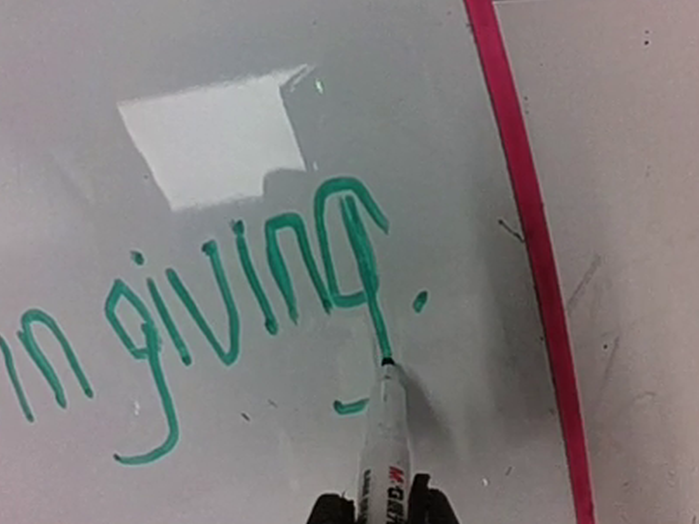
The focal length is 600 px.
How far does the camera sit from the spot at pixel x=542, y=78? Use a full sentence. The image puts the spot at pixel x=542, y=78 at a depth of 37.0 cm.
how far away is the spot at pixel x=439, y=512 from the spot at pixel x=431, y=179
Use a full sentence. The estimated distance from the spot at pixel x=439, y=512 to the spot at pixel x=431, y=179 is 7.4 cm.
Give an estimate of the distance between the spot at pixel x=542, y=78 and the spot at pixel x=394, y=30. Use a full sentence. The distance of the spot at pixel x=542, y=78 from the spot at pixel x=394, y=30 is about 28.6 cm.
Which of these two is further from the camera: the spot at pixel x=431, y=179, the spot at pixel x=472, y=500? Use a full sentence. Of the spot at pixel x=431, y=179 and the spot at pixel x=472, y=500, the one farther from the camera is the spot at pixel x=472, y=500.
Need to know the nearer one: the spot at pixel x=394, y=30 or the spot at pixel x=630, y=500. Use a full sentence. In the comparison between the spot at pixel x=394, y=30 and the spot at pixel x=630, y=500, the closer to the camera is the spot at pixel x=394, y=30.
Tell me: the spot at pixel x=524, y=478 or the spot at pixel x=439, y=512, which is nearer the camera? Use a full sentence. Comparing the spot at pixel x=524, y=478 with the spot at pixel x=439, y=512, the nearer to the camera is the spot at pixel x=439, y=512.
